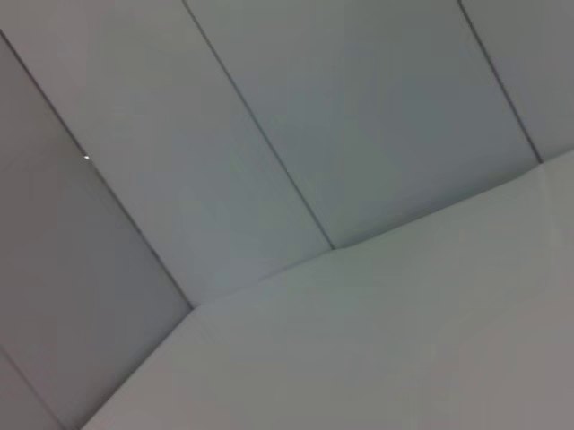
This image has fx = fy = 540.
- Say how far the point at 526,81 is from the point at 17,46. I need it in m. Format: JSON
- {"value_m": 0.966}
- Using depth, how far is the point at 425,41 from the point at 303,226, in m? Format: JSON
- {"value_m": 0.413}
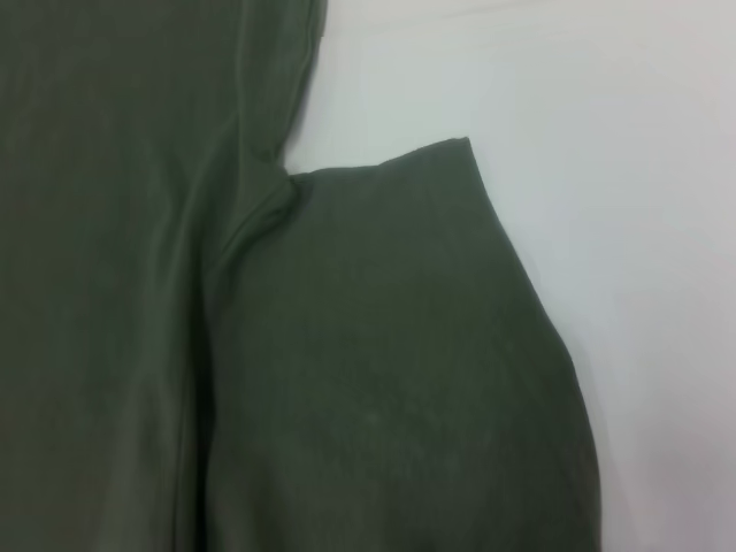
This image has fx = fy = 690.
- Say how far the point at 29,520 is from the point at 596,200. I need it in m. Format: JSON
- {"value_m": 0.230}
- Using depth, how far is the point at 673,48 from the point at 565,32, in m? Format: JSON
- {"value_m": 0.043}
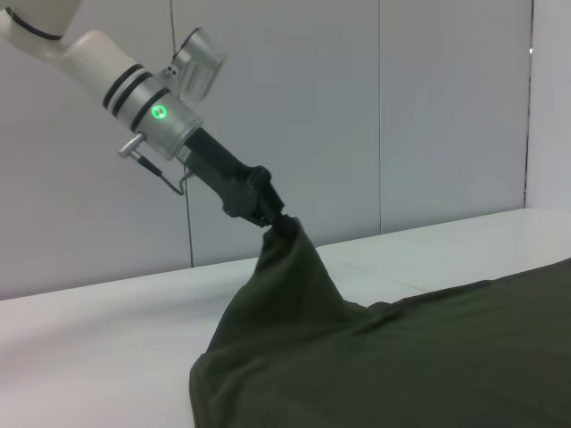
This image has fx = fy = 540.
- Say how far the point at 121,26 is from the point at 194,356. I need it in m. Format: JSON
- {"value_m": 0.495}
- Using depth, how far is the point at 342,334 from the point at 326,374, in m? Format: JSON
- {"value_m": 0.082}
